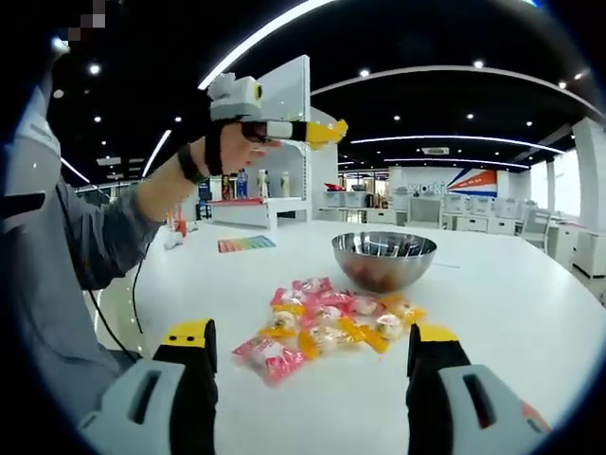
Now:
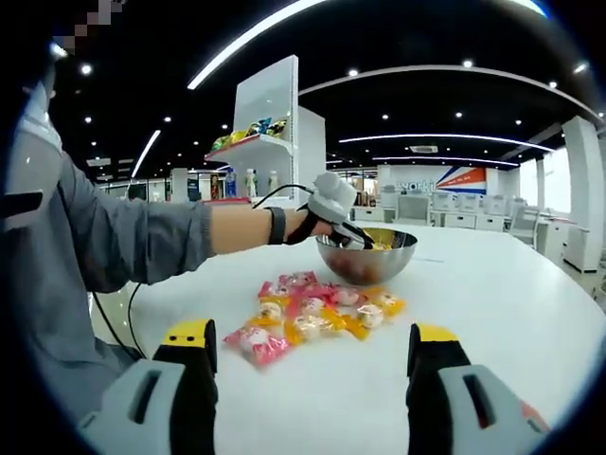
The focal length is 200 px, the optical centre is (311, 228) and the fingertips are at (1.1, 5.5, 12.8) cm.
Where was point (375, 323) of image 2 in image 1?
[395, 334]
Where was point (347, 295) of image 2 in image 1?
[364, 303]
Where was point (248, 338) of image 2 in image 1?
[261, 351]
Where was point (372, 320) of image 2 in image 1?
[392, 331]
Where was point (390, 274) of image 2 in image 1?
[409, 281]
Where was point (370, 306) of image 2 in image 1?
[390, 316]
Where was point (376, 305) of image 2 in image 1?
[395, 315]
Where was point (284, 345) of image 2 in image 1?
[299, 359]
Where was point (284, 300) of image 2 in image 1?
[298, 308]
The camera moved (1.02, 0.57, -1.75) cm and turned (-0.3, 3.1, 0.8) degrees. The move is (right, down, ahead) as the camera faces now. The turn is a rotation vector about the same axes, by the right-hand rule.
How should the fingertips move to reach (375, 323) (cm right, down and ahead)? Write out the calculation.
Match in image 1: (395, 334)
Lens distortion: too large to triangulate
Depth ~ 23.0 cm
Right of the camera ~ 8.3 cm
Down from the camera ~ 12.4 cm
From the fingertips = (right, down, depth) - fingertips = (8.3, 12.4, 23.0) - (1.1, 5.5, 12.8) = (7.2, 6.9, 10.2) cm
Between the fingers? no
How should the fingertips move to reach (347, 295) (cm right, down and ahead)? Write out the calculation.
Match in image 1: (364, 303)
Lens distortion: small
Corrected for the turn = (364, 303) rotated by (0.3, -3.1, -0.8) degrees = (353, 300)
Disparity in x = 353 - 347 = 6 px, too small to triangulate
Depth ~ 29.3 cm
Right of the camera ~ 5.4 cm
Down from the camera ~ 10.3 cm
From the fingertips = (right, down, depth) - fingertips = (5.4, 10.3, 29.3) - (1.1, 5.5, 12.8) = (4.3, 4.8, 16.5) cm
Between the fingers? no
